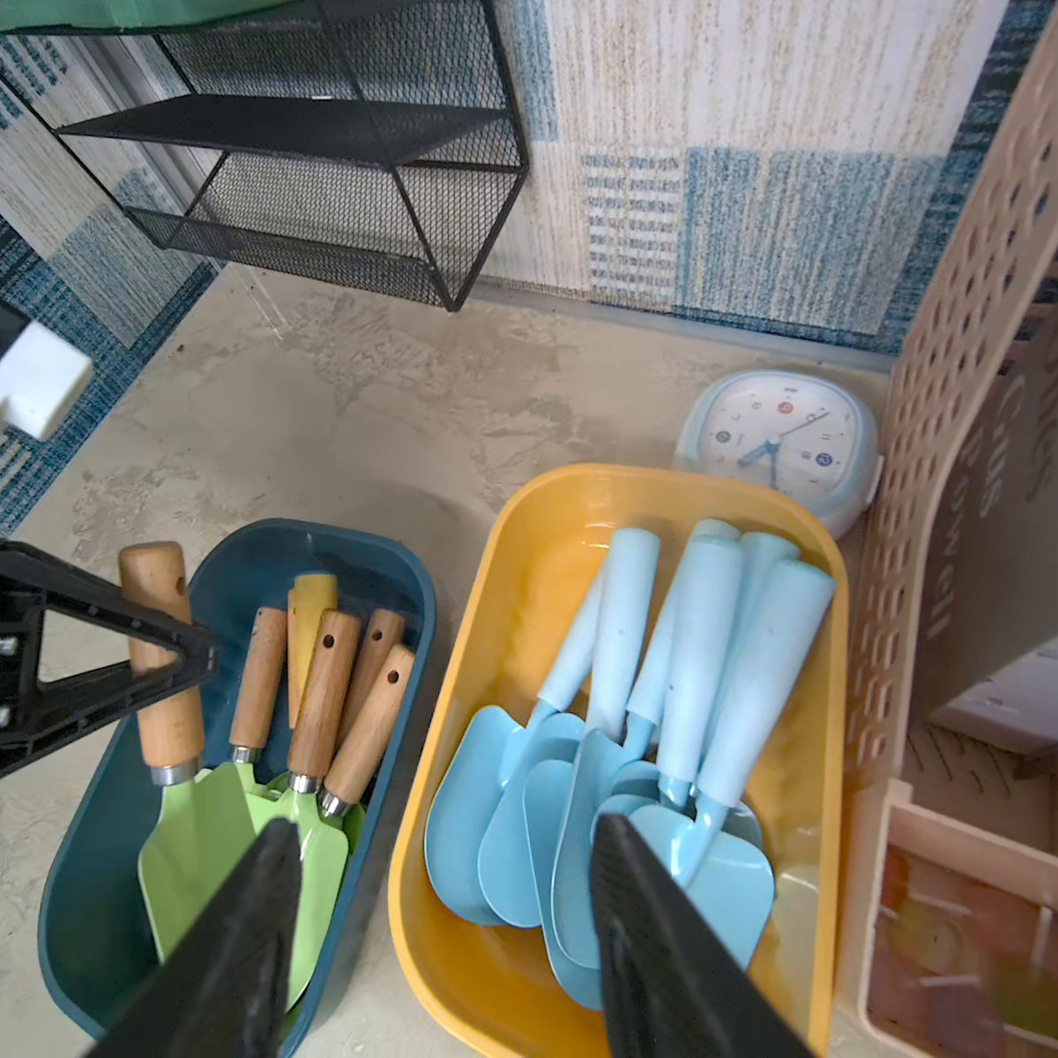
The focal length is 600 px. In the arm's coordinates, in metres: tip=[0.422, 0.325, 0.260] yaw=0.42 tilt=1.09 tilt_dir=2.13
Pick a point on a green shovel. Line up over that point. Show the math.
Green shovel: at (165, 724)
Spot straight below the gripper: (559, 927)
Error right in the image ~ -0.151 m
Error up in the image ~ 0.065 m
Image right, in the arm's axes = (cos(yaw), sin(yaw)) = (cos(0.42), sin(0.42)) = (0.913, 0.408)
Image up, in the arm's axes = (-sin(yaw), cos(yaw)) = (-0.408, 0.913)
Move = error right * image right + error up * image up = -0.151 * (0.913, 0.408) + 0.065 * (-0.408, 0.913) = (-0.164, -0.002) m
New position = tip + move = (0.422, 0.325) + (-0.164, -0.002) = (0.258, 0.323) m
Length of the move = sqrt((-0.164)**2 + (-0.002)**2) = 0.164 m
Lined up before the move (within 0.02 m)? 0.164 >= 0.02, so no
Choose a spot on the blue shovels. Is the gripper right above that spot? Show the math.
Blue shovels: at (705, 659)
Spot straight below the gripper: (559, 927)
Error right in the image ~ 0.077 m
Error up in the image ~ 0.094 m
Image right, in the arm's axes = (cos(yaw), sin(yaw)) = (cos(0.42), sin(0.42)) = (0.913, 0.408)
Image up, in the arm's axes = (-sin(yaw), cos(yaw)) = (-0.408, 0.913)
Move = error right * image right + error up * image up = 0.077 * (0.913, 0.408) + 0.094 * (-0.408, 0.913) = (0.032, 0.117) m
New position = tip + move = (0.422, 0.325) + (0.032, 0.117) = (0.454, 0.442) m
Length of the move = sqrt(0.032**2 + 0.117**2) = 0.121 m
Lined up (within 0.02 m)? 0.121 >= 0.02, so no
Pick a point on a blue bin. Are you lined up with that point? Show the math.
Blue bin: at (104, 852)
Spot straight below the gripper: (559, 927)
Error right in the image ~ -0.243 m
Error up in the image ~ 0.033 m
Image right, in the arm's axes = (cos(yaw), sin(yaw)) = (cos(0.42), sin(0.42)) = (0.913, 0.408)
Image up, in the arm's axes = (-sin(yaw), cos(yaw)) = (-0.408, 0.913)
Move = error right * image right + error up * image up = -0.243 * (0.913, 0.408) + 0.033 * (-0.408, 0.913) = (-0.235, -0.069) m
New position = tip + move = (0.422, 0.325) + (-0.235, -0.069) = (0.187, 0.256) m
Length of the move = sqrt((-0.235)**2 + (-0.069)**2) = 0.245 m
Lined up (within 0.02 m)? 0.245 >= 0.02, so no
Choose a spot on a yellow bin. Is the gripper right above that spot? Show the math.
Yellow bin: at (531, 550)
Spot straight below the gripper: (559, 927)
Error right in the image ~ 0.001 m
Error up in the image ~ 0.176 m
Image right, in the arm's axes = (cos(yaw), sin(yaw)) = (cos(0.42), sin(0.42)) = (0.913, 0.408)
Image up, in the arm's axes = (-sin(yaw), cos(yaw)) = (-0.408, 0.913)
Move = error right * image right + error up * image up = 0.001 * (0.913, 0.408) + 0.176 * (-0.408, 0.913) = (-0.071, 0.161) m
New position = tip + move = (0.422, 0.325) + (-0.071, 0.161) = (0.351, 0.486) m
Length of the move = sqrt((-0.071)**2 + 0.161**2) = 0.176 m
Lined up (within 0.02 m)? 0.176 >= 0.02, so no
